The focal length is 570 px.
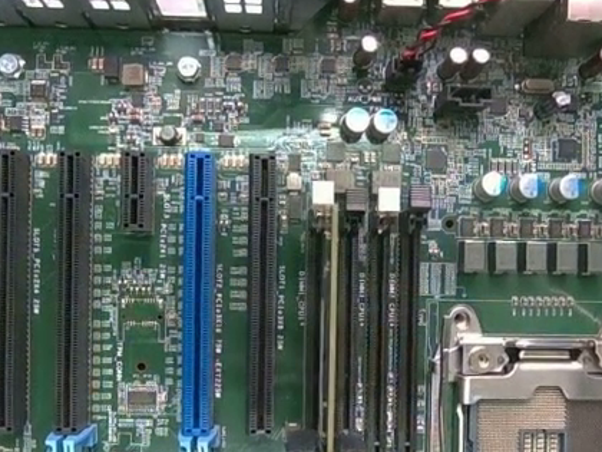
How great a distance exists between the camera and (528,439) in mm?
187

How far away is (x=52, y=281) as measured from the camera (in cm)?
18.5

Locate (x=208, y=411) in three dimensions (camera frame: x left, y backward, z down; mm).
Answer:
(30, -178, 60)

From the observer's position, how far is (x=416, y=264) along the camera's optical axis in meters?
0.189

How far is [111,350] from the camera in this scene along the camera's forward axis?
185 millimetres

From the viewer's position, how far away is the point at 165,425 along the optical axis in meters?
0.184

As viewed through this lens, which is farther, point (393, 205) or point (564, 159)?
point (564, 159)

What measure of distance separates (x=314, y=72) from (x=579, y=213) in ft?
0.338

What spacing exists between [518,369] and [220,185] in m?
0.117

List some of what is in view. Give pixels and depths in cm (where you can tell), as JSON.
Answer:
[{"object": "empty processor socket", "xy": [539, 444], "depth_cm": 18.7}, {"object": "ram", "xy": [333, 345]}]

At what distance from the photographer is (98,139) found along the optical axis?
0.190 metres

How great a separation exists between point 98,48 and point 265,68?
57mm

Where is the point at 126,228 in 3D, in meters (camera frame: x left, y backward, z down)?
(0.055, -0.179, 0.001)

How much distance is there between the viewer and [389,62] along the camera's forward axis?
19.0cm

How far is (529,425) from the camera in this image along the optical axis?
7.37 inches

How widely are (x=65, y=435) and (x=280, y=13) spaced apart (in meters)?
0.150

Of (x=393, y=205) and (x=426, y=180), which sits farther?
(x=426, y=180)
